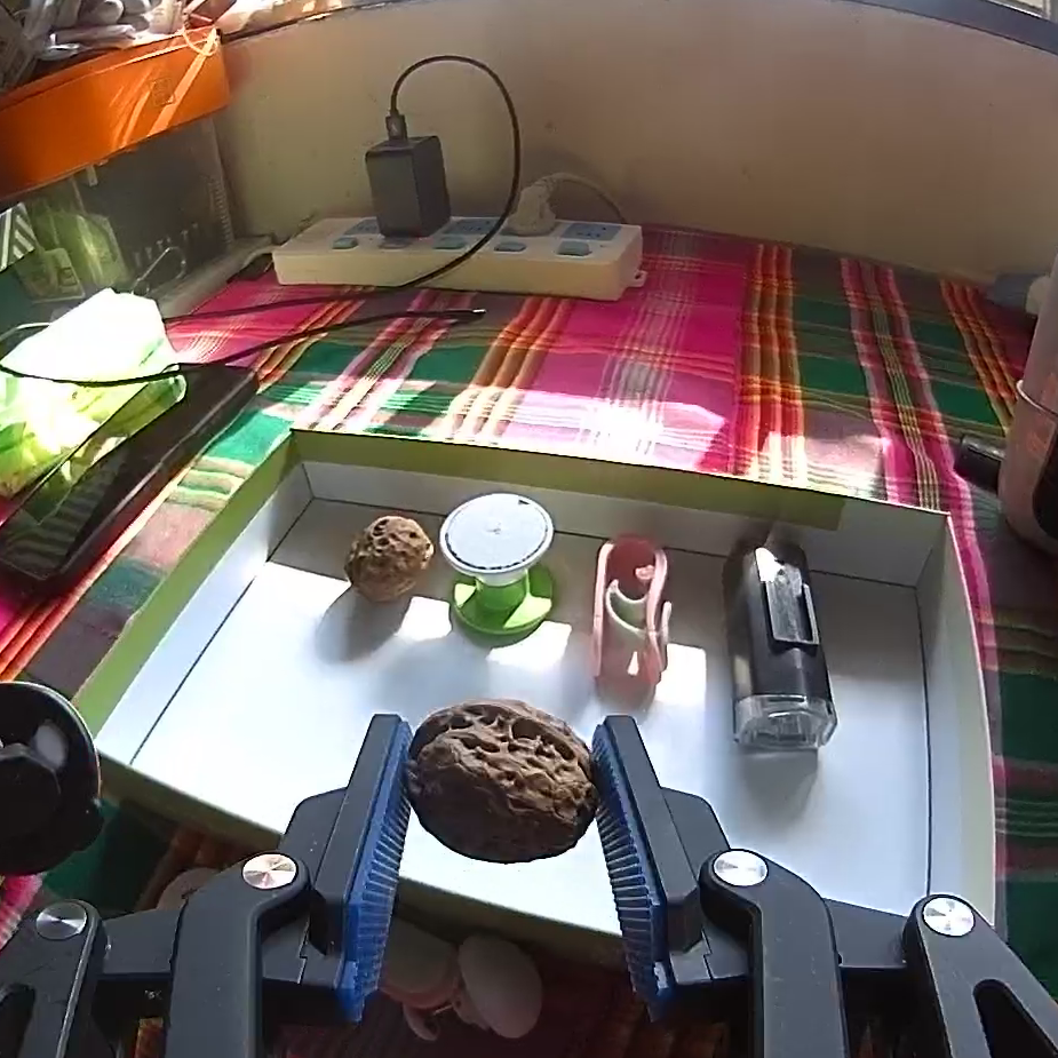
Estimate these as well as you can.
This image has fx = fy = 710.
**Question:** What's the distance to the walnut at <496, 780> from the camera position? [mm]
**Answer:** roughly 99mm

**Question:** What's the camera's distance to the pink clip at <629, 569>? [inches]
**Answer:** roughly 8.6in

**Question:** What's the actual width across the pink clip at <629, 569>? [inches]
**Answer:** roughly 0.9in

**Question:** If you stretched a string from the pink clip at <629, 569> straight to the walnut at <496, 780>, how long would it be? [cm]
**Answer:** roughly 12.9cm

